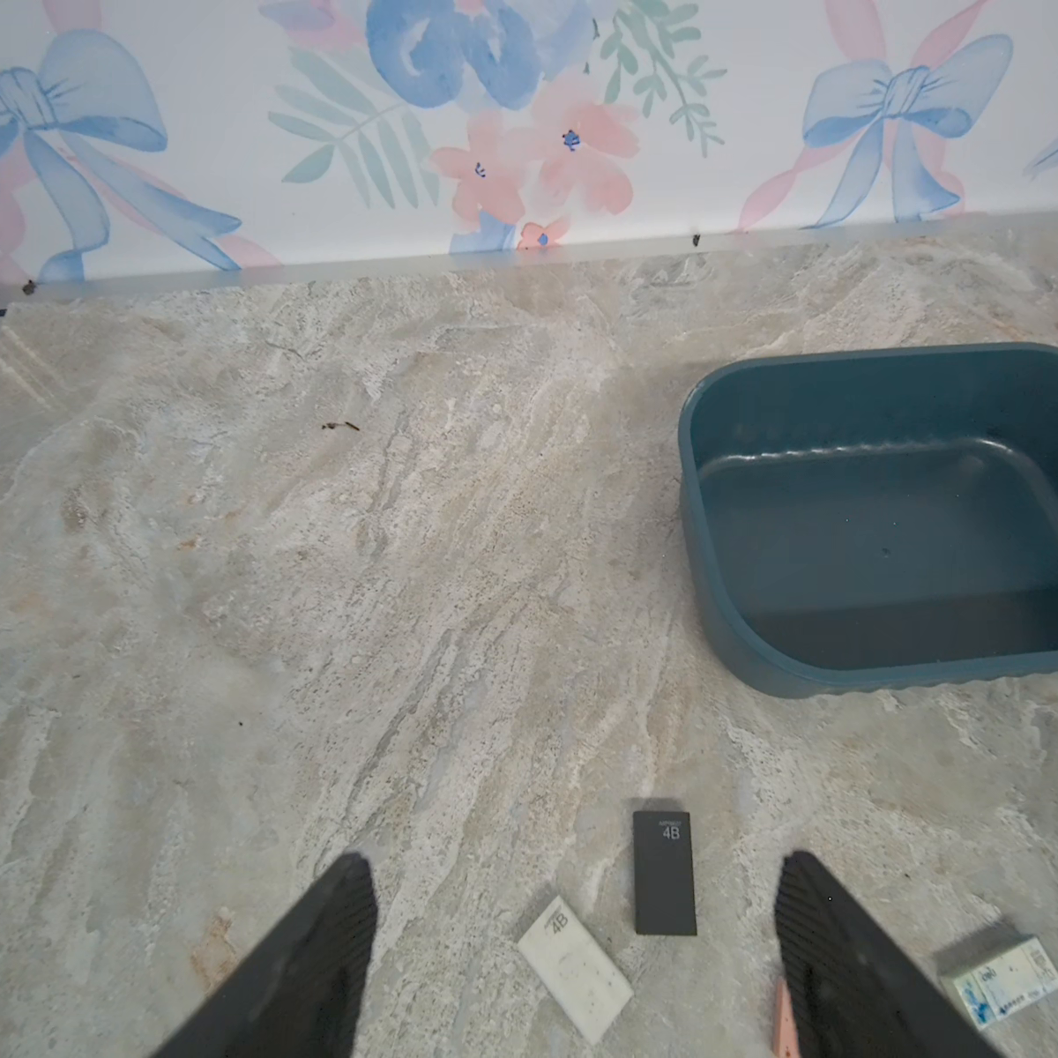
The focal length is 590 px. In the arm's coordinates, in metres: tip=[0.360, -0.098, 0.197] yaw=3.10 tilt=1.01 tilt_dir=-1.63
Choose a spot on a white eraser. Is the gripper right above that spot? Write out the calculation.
White eraser: at (575, 963)
Where the gripper would land: (571, 900)
Gap right in the image ~ 0.001 m
Gap up in the image ~ -0.020 m
Image right, in the arm's axes = (cos(yaw), sin(yaw)) = (cos(3.10), sin(3.10)) = (-0.999, 0.042)
Image up, in the arm's axes = (-sin(yaw), cos(yaw)) = (-0.042, -0.999)
Move = gap right * image right + gap up * image up = 0.001 * (-0.999, 0.042) + (-0.020) * (-0.042, -0.999) = (0.000, 0.020) m
Target = tip + move = (0.360, -0.098) + (0.000, 0.020) = (0.360, -0.078) m
Distance to move = sqrt(0.000**2 + 0.020**2) = 0.02000 m
Lined up (within 0.02 m)? 0.02000 >= 0.02, so no
